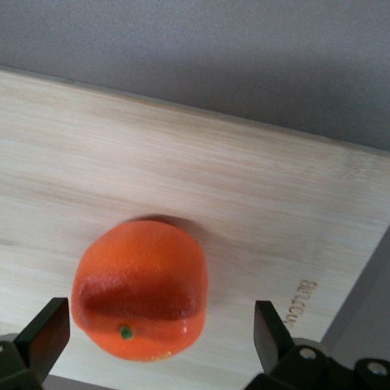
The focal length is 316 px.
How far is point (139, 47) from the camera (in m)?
0.16
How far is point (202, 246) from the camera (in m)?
0.19
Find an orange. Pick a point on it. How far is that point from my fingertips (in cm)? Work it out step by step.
Where the fingertips would meet: at (162, 317), depth ≈ 16.4 cm
Orange: at (140, 289), depth ≈ 14.5 cm
Forward = object depth − fingertip depth = 14.5 − 16.4 = -1.9 cm
Right of the fingertips ≈ -0.9 cm
Down from the fingertips ≈ -2.0 cm
Total distance = √(forward² + right² + down²) = √((-1.9)² + (-0.9)² + (-2.0)²) = 2.9 cm
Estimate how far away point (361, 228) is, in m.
0.17
